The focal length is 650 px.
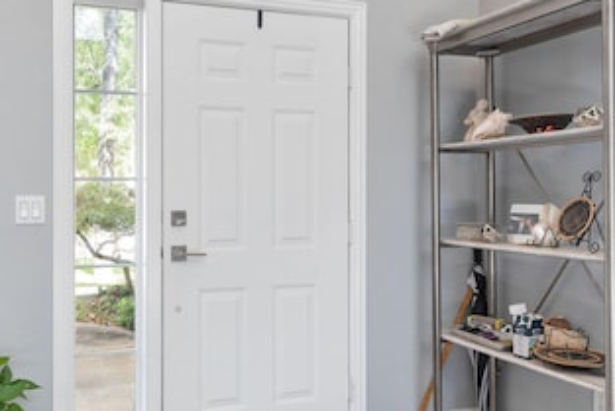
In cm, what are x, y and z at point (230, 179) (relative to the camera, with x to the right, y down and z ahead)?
(-36, -12, 300)

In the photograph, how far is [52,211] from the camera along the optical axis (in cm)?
260

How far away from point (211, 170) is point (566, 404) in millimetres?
1893

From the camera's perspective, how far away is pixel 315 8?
3.16 meters

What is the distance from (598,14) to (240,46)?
56.9 inches

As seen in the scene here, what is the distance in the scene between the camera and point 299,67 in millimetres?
3148

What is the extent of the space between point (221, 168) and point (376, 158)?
0.81 metres

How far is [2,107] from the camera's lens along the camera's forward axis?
251 cm

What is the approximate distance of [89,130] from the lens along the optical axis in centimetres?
288

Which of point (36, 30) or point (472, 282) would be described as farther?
point (472, 282)

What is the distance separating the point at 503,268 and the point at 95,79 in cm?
220

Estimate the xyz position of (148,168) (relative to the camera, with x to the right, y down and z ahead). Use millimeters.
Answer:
(-710, -166, 2817)

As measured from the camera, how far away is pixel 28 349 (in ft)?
8.41

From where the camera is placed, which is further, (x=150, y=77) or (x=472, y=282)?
(x=472, y=282)

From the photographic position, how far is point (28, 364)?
2564mm

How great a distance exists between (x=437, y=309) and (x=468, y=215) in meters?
0.59

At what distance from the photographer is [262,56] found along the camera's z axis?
3055 mm

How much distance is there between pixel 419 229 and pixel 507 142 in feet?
2.38

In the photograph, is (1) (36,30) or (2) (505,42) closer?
(1) (36,30)

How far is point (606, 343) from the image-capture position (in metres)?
2.35

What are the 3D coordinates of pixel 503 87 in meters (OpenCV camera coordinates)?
(0.95, -0.59, 3.43)
